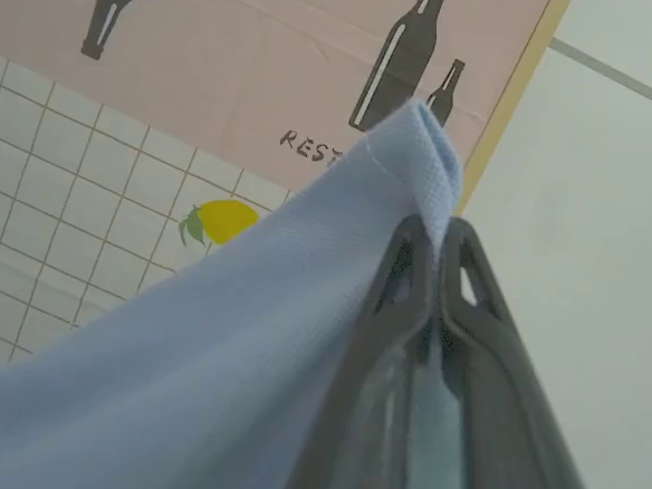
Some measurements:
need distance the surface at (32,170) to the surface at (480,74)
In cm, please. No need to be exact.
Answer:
About 46 cm.
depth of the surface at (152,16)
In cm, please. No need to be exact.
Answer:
Estimated at 54 cm.
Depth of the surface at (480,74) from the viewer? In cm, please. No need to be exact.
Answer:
It's about 51 cm away.
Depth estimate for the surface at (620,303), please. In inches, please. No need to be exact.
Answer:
29 in from the camera.
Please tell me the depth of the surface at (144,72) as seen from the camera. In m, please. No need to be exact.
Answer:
The camera is 0.55 m from the surface at (144,72).
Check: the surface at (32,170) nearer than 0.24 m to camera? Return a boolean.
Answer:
False
